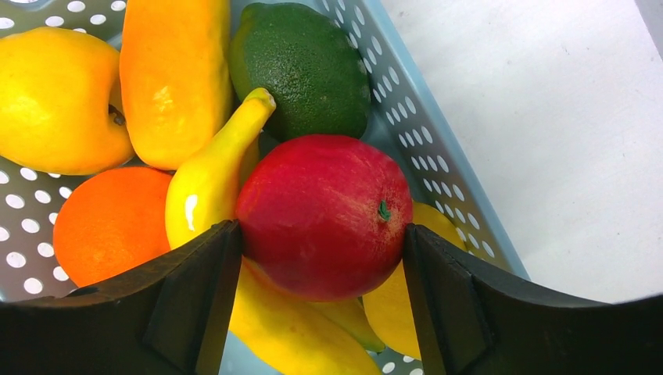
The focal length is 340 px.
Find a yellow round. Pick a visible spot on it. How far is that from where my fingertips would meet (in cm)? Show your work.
Where the fingertips would meet: at (322, 228), depth ≈ 14.9 cm
Yellow round: at (55, 101), depth ≈ 15.8 cm
Ahead = object depth − fingertip depth = 15.8 − 14.9 = 0.9 cm
Right of the fingertips ≈ -12.6 cm
Down from the fingertips ≈ -5.8 cm
Straight-line distance = √(ahead² + right² + down²) = √(0.9² + (-12.6)² + (-5.8)²) = 13.9 cm
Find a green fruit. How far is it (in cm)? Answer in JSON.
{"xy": [305, 66], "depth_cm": 15.9}
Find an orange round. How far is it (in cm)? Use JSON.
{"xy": [109, 223], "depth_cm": 15.9}
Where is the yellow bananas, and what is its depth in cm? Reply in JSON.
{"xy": [211, 172], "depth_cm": 14.8}
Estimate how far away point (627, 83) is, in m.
0.213
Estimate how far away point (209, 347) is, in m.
0.106
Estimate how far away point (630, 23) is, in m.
0.210
